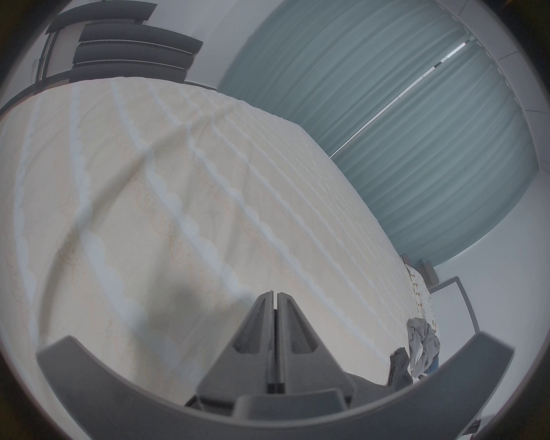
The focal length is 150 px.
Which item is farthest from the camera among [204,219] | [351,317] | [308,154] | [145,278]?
[308,154]

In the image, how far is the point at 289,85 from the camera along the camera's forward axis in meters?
1.150

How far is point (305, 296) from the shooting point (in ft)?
0.575

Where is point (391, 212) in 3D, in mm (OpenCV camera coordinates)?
(1121, -71, 1192)

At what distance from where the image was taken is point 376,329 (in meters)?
0.235

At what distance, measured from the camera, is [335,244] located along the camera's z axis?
0.977 ft

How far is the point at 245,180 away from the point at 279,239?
10.4cm

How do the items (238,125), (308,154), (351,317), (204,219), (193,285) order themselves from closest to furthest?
(193,285) < (204,219) < (351,317) < (238,125) < (308,154)

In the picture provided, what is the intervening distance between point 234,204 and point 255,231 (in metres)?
0.041

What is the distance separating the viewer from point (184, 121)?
0.663ft

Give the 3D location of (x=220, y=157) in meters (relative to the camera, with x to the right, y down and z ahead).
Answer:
(-0.082, -0.096, 0.211)

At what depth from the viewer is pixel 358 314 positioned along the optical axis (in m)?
0.225

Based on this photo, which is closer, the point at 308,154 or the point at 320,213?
the point at 320,213

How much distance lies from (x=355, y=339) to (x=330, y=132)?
145.1 cm

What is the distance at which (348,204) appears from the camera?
1.872 feet

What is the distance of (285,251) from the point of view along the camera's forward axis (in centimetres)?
19.6

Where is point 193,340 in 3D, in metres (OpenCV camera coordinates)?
(-0.060, 0.089, 0.083)

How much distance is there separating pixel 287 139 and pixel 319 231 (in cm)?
40.4

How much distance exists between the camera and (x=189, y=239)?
12.3 cm

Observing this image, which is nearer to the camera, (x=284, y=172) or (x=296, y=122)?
(x=284, y=172)

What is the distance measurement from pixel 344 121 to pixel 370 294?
4.492ft

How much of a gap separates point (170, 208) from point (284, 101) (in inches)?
64.51

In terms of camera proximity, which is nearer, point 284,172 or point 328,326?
point 328,326
